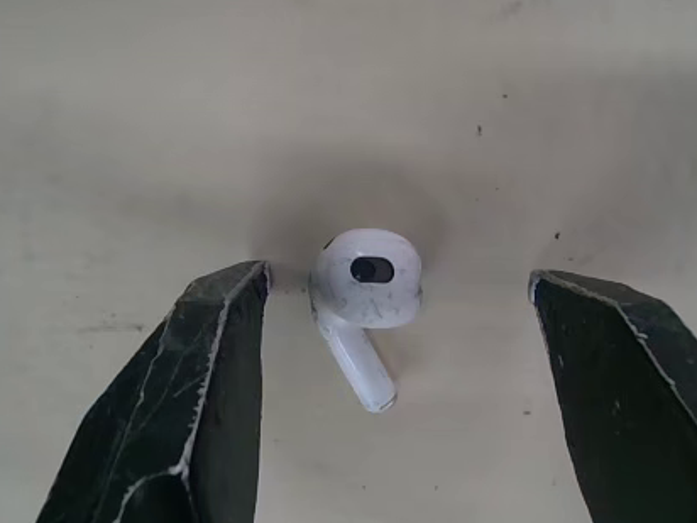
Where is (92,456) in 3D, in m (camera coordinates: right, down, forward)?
(-0.024, 0.018, 0.064)

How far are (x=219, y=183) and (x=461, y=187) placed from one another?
0.116ft

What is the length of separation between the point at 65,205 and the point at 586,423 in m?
0.080

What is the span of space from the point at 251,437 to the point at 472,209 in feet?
0.152

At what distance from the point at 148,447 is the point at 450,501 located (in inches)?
2.49

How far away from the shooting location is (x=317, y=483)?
110mm

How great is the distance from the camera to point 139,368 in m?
0.074

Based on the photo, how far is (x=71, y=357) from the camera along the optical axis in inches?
4.14

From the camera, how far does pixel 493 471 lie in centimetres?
11.0

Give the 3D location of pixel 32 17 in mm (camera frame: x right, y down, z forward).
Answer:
(-43, -33, 89)

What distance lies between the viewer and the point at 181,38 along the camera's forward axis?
90mm

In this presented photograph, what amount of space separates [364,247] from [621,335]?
0.037 m

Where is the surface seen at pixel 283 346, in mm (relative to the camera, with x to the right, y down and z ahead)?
(-10, 13, 104)

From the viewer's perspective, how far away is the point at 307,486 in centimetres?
10.9

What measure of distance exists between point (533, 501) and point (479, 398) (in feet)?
0.067

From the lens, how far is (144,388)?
7.0 cm

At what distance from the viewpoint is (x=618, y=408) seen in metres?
0.079

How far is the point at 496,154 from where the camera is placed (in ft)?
0.313
